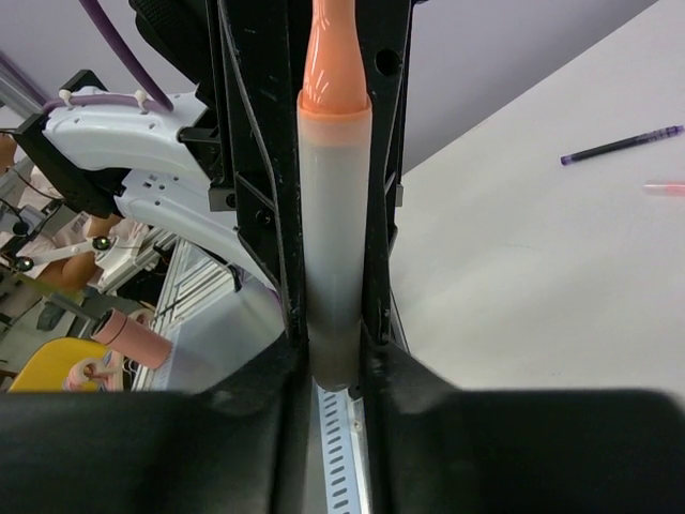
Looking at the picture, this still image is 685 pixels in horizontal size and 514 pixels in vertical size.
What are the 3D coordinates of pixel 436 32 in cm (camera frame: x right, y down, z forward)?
(14.2, -33.5, 61.9)

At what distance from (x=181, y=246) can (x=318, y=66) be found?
1151mm

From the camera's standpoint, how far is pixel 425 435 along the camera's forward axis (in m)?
0.04

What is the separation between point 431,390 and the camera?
78mm

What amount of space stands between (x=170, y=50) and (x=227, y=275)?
676mm

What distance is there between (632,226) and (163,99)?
1.413 feet

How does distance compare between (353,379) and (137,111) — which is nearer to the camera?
(353,379)

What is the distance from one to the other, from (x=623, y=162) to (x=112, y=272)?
4.186 ft

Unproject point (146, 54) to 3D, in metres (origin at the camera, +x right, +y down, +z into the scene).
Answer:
(-0.278, -0.291, 0.593)

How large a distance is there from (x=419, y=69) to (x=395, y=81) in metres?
0.59

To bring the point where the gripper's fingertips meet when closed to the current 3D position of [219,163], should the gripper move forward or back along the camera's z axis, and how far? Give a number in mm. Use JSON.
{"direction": "forward", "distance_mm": 128}

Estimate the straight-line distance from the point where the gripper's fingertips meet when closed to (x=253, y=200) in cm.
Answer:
5.1

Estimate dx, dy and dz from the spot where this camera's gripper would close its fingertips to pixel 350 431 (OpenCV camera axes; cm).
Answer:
(1.3, 16.7, 30.5)

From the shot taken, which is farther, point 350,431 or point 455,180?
point 455,180

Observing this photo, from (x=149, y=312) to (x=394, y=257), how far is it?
3.746ft

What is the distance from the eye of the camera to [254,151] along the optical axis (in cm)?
14.5

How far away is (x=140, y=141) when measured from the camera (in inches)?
12.67

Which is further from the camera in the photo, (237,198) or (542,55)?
(542,55)

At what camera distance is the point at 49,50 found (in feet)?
1.89

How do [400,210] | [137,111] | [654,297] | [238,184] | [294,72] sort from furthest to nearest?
1. [400,210]
2. [654,297]
3. [137,111]
4. [238,184]
5. [294,72]

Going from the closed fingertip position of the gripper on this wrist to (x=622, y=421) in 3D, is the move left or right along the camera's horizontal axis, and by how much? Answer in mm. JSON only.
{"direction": "right", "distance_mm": 25}

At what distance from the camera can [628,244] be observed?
1.279 feet

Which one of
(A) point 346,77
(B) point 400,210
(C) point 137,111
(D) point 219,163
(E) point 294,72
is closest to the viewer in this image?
(A) point 346,77

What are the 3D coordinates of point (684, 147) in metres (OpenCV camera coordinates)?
(0.344, -0.111, 0.415)

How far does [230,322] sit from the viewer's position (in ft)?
2.47

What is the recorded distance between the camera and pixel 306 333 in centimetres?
11.3

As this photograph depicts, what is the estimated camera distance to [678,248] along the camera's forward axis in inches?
14.22
